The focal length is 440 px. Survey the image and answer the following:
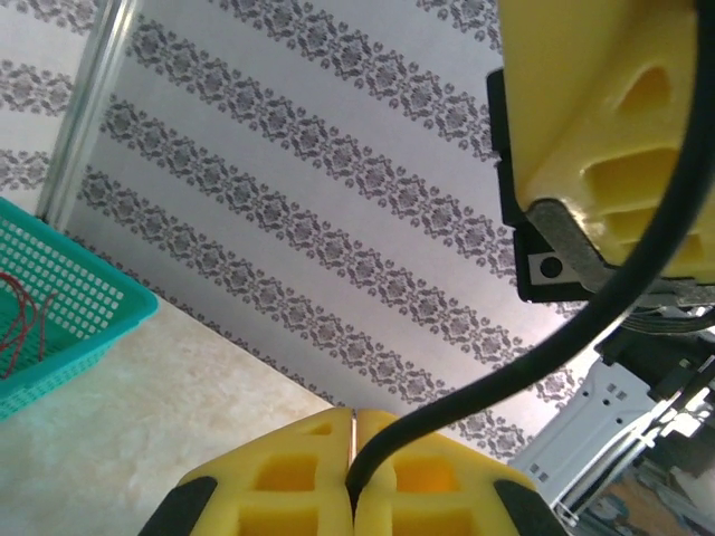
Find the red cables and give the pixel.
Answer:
[25, 313]

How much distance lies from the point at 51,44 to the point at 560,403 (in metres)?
0.946

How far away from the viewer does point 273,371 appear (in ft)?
2.316

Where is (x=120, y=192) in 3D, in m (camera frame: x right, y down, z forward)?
(-0.404, -0.139, 0.767)

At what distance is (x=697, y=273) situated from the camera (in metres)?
0.074

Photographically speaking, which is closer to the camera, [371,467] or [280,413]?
[371,467]

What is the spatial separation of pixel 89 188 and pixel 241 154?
29.8 centimetres

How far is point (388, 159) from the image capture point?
0.668m

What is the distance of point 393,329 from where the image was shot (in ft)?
2.405

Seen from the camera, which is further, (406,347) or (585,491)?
(406,347)

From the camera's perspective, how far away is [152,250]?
0.782 m

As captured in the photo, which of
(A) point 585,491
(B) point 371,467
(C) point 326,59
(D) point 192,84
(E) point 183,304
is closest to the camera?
(B) point 371,467

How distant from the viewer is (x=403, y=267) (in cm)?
70.4

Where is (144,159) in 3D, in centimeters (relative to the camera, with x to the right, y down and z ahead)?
(-34.9, -19.1, 74.2)

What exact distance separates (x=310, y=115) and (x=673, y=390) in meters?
0.568

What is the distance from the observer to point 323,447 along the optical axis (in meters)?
0.074

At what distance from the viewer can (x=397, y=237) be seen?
27.34 inches

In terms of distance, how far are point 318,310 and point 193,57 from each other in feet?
1.481
